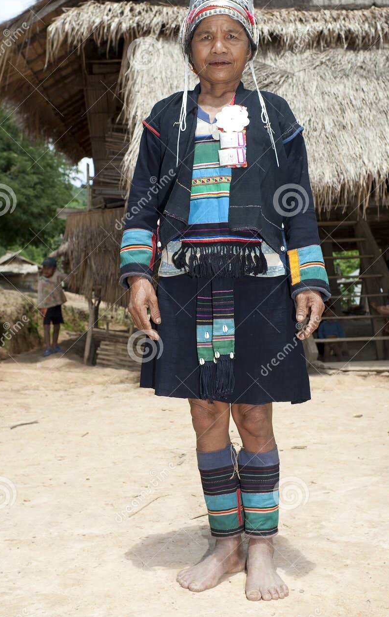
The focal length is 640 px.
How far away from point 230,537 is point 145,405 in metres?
3.68

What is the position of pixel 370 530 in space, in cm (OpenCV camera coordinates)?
(72, 91, 263)

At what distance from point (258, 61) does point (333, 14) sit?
3.42 ft

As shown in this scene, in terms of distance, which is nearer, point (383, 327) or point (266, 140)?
point (266, 140)

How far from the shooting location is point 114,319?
14392 millimetres

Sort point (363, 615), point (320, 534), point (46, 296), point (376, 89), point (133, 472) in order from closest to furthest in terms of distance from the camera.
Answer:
1. point (363, 615)
2. point (320, 534)
3. point (133, 472)
4. point (376, 89)
5. point (46, 296)

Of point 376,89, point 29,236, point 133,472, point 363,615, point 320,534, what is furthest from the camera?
point 29,236

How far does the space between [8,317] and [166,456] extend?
7499 mm

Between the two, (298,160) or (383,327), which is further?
(383,327)

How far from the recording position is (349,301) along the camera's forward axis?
52.2 ft

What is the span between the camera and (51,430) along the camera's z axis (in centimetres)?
500

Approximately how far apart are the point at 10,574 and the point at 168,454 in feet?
6.08

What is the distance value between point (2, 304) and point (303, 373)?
951cm

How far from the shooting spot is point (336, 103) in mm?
6523

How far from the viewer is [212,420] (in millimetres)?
2198

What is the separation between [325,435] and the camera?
4520mm

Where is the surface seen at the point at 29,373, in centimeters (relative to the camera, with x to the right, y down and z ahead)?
(-218, 85, 850)

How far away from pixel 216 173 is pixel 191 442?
267cm

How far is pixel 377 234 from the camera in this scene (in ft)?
43.4

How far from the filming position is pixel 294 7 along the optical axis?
726 cm

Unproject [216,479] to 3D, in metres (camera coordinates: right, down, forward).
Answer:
(0.08, 0.58, 2.20)

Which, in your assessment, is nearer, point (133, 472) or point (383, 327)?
point (133, 472)

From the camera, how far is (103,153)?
8.46 metres
